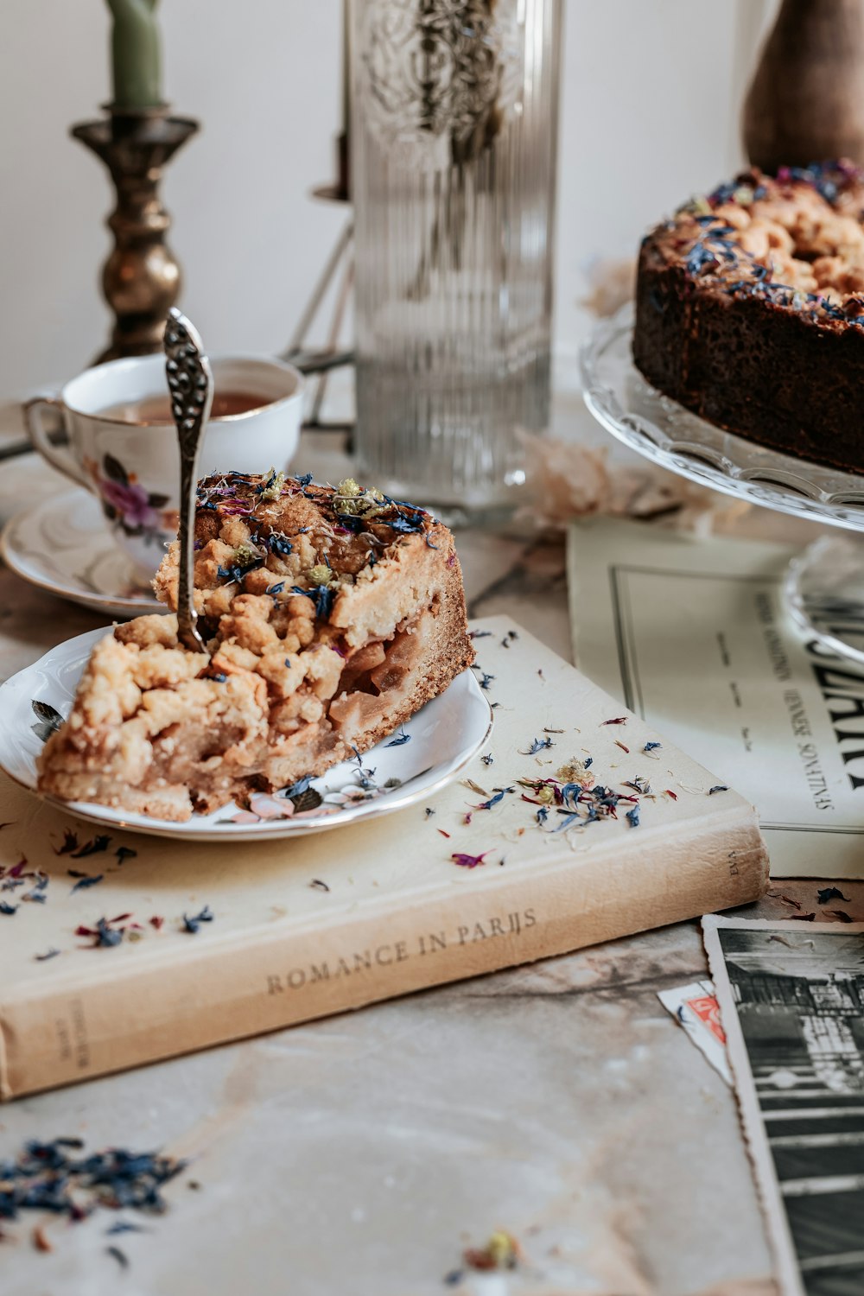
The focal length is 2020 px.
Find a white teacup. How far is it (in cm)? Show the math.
Position in the image: (155, 448)
Edges: (54, 466), (302, 402)
Size in the image = √((302 - 54)² + (466 - 402)²) = 256 px
Actual size ≈ 8.6 cm
Distance = focal length × actual size / size in the image = 2020 × 8.6 / 256 = 67.9 cm
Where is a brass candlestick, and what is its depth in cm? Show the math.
Position in the image: (136, 223)
Edges: (139, 109), (139, 352)
Size in the image = 352 - 109 = 243 px
Actual size ≈ 9.4 cm
Distance = focal length × actual size / size in the image = 2020 × 9.4 / 243 = 78.1 cm
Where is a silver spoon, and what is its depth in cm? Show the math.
Position in the image: (188, 438)
Edges: (173, 306), (191, 651)
Size in the image = √((191 - 173)² + (651 - 306)²) = 345 px
Actual size ≈ 9.1 cm
Distance = focal length × actual size / size in the image = 2020 × 9.1 / 345 = 53.3 cm
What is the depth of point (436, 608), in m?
0.58
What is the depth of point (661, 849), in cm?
54.6
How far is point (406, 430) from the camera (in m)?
0.79
